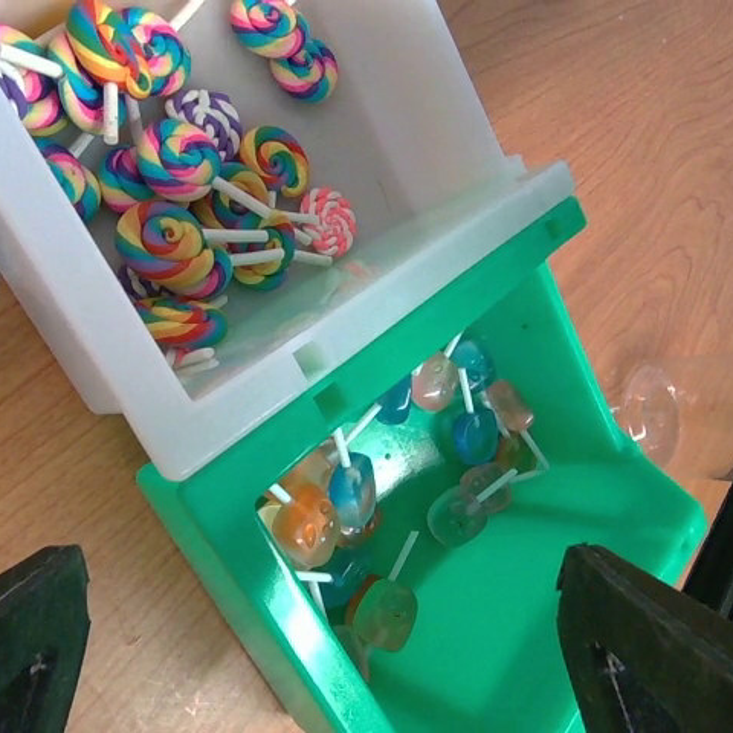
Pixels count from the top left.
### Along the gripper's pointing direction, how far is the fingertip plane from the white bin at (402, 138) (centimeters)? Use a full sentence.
The along-axis distance from the fingertips to the white bin at (402, 138) works out to 17.1 cm.

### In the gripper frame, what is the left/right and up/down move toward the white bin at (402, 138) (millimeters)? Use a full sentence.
To center the white bin at (402, 138) on the tool axis, the gripper moves 30 mm to the right and 56 mm up.

